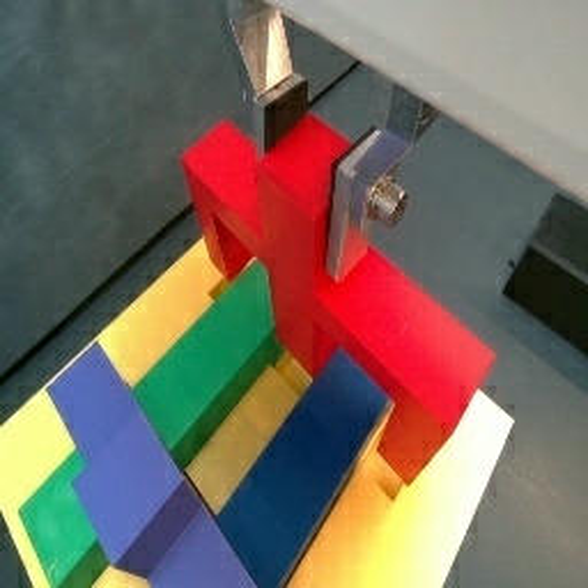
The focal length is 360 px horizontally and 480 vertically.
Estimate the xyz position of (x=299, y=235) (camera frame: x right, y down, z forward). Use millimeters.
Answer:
(5, -17, 135)

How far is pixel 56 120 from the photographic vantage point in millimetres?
302

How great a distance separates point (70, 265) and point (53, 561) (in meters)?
0.202

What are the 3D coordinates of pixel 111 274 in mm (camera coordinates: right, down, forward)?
(-161, -15, 328)

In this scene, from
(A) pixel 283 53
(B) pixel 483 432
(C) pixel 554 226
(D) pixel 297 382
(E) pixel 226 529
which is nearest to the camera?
(A) pixel 283 53

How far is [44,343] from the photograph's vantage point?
0.310m

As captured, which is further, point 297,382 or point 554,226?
point 554,226

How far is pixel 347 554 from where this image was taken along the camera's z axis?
7.32 inches

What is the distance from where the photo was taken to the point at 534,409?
27.5 cm

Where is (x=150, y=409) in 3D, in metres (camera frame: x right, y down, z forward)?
(-0.074, 0.046, 0.193)

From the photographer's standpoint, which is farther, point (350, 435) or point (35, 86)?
point (35, 86)

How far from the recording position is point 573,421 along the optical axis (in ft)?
0.888

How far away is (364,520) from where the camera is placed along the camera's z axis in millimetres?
193

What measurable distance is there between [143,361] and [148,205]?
0.151 metres

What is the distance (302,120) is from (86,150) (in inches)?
10.01

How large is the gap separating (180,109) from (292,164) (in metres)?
0.272

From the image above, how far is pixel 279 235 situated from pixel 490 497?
21.4cm

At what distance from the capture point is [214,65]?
379mm

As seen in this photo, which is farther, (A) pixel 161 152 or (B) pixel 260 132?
(A) pixel 161 152

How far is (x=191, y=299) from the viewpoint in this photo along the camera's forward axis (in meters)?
0.258

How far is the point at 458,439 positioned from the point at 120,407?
18.9cm

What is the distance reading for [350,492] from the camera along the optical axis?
0.200m

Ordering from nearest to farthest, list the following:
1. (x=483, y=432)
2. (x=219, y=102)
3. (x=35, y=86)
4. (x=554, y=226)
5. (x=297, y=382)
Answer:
1. (x=483, y=432)
2. (x=297, y=382)
3. (x=35, y=86)
4. (x=554, y=226)
5. (x=219, y=102)
